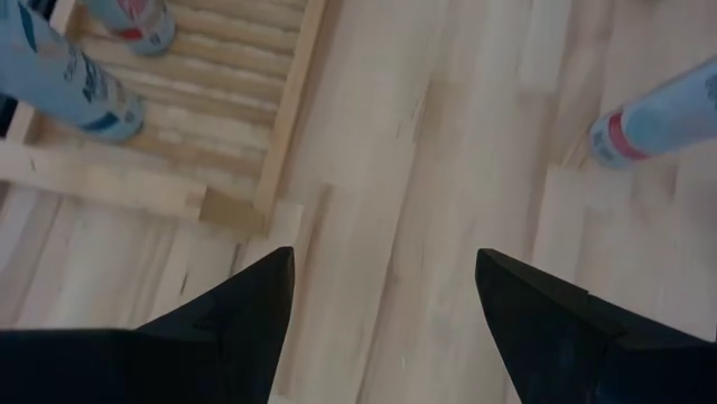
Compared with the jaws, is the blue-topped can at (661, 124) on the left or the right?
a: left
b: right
b
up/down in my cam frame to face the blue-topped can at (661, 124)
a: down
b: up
b
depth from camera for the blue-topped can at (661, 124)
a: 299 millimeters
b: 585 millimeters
a
